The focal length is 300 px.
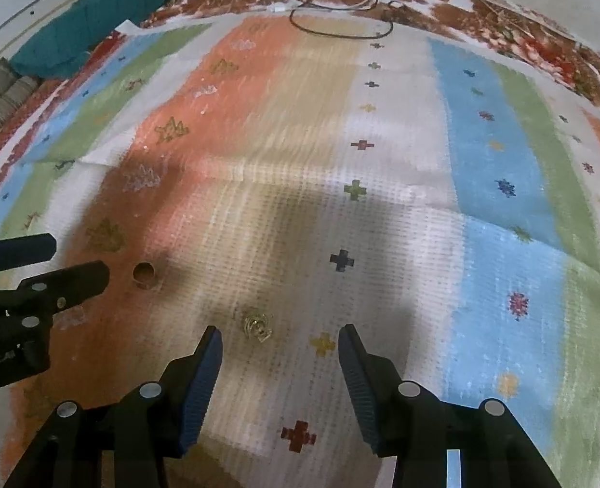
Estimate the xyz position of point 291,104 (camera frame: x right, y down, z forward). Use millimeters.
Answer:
(-7, -143, 281)

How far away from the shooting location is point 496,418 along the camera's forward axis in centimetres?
5.8

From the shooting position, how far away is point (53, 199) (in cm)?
23.8

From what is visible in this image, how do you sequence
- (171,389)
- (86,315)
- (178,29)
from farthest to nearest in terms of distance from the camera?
(178,29)
(86,315)
(171,389)

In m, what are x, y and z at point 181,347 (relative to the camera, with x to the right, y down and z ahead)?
(-0.076, 0.066, 0.172)

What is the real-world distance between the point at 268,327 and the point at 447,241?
13.7 cm

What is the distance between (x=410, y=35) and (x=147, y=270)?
20.07 inches

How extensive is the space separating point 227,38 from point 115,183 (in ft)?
1.012

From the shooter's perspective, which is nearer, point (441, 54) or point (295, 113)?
point (295, 113)

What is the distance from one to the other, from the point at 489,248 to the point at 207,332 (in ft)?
0.649

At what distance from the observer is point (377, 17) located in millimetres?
425

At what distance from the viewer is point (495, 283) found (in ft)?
0.587

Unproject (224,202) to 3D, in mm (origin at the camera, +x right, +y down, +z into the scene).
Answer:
(-58, -33, 225)

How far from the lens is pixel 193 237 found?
0.210m

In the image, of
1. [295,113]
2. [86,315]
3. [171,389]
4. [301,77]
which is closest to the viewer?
[171,389]

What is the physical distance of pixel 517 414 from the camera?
0.136 metres

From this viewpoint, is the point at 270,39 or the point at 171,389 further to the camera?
the point at 270,39

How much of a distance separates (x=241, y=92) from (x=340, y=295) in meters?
0.248

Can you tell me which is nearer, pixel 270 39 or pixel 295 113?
pixel 295 113

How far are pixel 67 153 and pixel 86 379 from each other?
285 mm

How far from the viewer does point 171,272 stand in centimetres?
19.7

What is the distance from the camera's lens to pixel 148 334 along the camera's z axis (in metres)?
0.175

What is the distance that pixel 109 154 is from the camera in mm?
261
